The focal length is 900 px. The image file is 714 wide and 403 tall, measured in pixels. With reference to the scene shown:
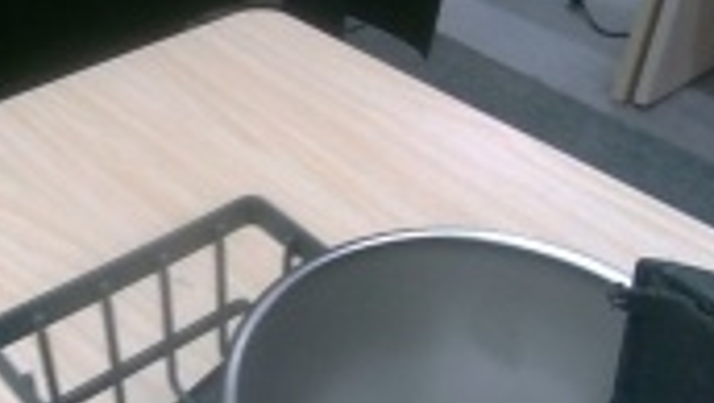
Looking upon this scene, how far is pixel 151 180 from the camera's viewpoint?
43.8 cm

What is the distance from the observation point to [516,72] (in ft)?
6.176

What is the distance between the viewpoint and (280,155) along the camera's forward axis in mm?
466

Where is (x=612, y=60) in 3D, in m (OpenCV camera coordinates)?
(0.496, -0.280, 1.948)

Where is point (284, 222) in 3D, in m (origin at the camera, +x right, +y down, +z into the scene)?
(-0.021, 0.006, 0.258)

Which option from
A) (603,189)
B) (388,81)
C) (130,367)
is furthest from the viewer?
(388,81)

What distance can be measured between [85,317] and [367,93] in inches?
8.99

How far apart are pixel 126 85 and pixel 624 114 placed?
142.3cm

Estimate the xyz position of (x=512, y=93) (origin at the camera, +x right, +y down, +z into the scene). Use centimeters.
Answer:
(28.5, -20.4, 181.5)

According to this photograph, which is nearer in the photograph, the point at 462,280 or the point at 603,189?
the point at 462,280

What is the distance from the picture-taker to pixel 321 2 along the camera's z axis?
5.056 ft

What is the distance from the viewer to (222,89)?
0.513 metres

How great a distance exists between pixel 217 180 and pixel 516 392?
26.5cm

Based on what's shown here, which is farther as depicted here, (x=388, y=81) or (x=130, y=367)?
(x=388, y=81)

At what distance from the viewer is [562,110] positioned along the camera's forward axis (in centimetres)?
178.2

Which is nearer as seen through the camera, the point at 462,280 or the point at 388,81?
the point at 462,280

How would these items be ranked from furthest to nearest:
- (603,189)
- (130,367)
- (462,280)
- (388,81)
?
(388,81)
(603,189)
(130,367)
(462,280)

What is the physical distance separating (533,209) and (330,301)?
282 mm

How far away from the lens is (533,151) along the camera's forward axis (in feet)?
1.613

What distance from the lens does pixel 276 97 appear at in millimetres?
512

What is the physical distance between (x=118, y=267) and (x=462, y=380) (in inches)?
3.70

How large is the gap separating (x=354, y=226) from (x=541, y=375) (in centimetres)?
23.2

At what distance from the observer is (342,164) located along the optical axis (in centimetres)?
46.7
